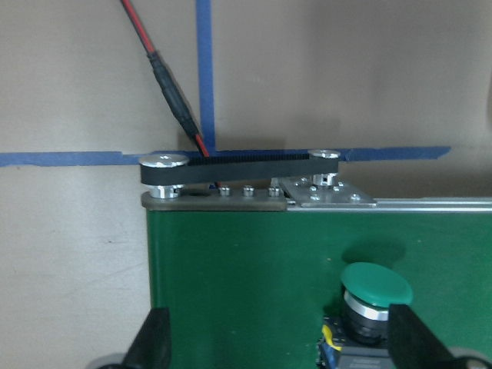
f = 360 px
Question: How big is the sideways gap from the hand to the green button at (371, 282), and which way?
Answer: Best guess: 2.3 in to the right.

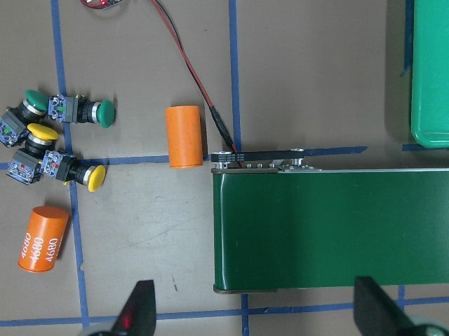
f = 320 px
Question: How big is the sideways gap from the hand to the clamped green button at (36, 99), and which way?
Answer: Best guess: 10.7 in to the left.

